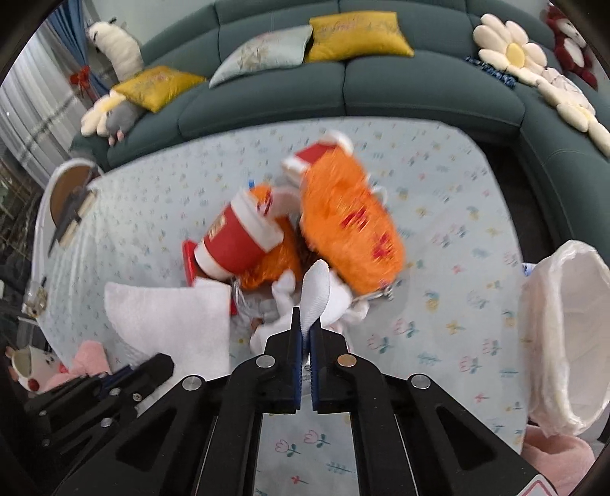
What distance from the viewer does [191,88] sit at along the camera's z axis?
3.154 ft

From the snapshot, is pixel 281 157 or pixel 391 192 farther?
pixel 281 157

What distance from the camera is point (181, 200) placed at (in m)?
0.368

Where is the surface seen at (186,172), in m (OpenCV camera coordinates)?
(-0.242, -0.169, 0.410)

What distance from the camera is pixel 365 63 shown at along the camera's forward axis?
2.065 ft

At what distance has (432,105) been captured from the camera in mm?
577

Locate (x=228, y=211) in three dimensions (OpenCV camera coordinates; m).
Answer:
(-0.081, -0.047, 0.234)

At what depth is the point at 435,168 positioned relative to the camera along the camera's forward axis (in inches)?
11.31

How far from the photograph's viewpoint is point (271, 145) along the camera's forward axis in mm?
387

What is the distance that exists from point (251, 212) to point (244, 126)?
747 millimetres

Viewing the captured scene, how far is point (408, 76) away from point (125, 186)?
0.919 m

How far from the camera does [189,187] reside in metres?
0.381

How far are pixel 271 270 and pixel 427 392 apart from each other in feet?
0.636

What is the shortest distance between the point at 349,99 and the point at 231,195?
1.918ft

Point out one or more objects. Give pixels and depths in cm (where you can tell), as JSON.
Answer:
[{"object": "bin bag", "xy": [568, 336]}, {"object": "white wrapper", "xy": [315, 290], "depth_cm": 10.8}]

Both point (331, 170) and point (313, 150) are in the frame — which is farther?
point (313, 150)

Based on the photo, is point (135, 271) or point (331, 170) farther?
point (135, 271)

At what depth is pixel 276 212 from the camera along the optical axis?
8.90 inches
